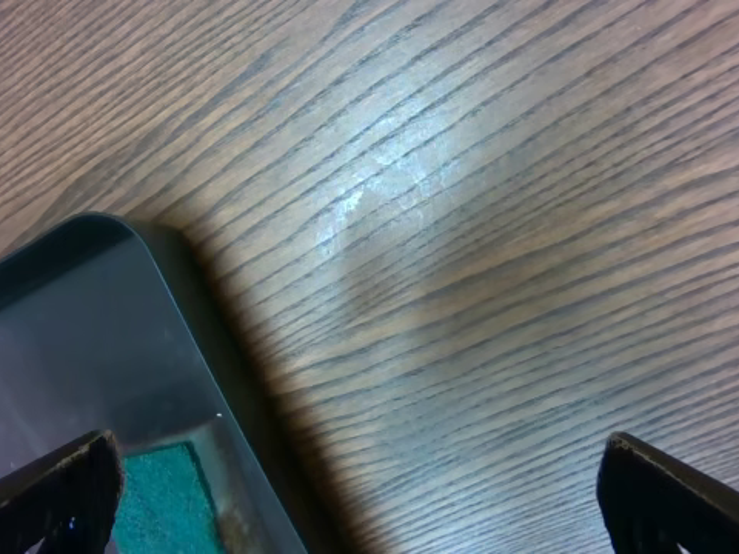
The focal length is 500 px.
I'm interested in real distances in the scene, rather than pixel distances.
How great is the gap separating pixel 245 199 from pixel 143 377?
0.101 meters

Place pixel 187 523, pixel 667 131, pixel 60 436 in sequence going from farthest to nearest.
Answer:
pixel 60 436, pixel 187 523, pixel 667 131

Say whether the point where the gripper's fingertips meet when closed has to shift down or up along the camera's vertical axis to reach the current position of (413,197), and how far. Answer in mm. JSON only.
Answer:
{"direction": "up", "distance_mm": 67}

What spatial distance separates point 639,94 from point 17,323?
0.968ft

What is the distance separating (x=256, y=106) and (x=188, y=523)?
184 mm

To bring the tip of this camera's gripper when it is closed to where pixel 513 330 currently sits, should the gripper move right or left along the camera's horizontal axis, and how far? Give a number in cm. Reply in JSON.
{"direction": "right", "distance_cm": 6.2}

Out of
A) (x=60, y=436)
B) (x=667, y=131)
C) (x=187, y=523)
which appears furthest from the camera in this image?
(x=60, y=436)

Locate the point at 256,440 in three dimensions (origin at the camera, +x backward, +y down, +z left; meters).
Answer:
(-0.203, 0.067, 0.046)

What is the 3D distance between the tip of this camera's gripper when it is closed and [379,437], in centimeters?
13.7

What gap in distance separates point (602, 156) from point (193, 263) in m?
0.174

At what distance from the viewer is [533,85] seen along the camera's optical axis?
19.2 centimetres

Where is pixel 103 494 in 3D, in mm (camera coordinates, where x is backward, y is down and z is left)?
(-89, 40, 48)

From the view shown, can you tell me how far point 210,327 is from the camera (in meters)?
0.205

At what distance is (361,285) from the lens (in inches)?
8.46

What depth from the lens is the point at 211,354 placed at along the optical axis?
196 mm

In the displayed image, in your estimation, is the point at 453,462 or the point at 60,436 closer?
the point at 453,462

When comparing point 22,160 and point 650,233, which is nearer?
point 650,233

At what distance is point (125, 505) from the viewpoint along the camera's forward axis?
22.0 cm

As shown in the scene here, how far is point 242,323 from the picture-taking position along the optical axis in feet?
0.743

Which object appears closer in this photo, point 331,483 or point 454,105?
point 454,105

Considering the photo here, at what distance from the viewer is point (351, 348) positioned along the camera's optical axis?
0.221m

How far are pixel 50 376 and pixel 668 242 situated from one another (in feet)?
0.941

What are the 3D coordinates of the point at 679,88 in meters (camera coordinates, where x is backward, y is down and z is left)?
(-0.184, -0.069, -0.114)

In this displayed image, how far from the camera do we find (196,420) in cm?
23.6

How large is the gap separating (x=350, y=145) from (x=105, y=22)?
0.397 feet

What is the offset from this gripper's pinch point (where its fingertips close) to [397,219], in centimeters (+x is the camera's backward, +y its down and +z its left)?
(-11.3, -5.8, -1.4)

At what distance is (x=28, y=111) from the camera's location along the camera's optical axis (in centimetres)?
22.4
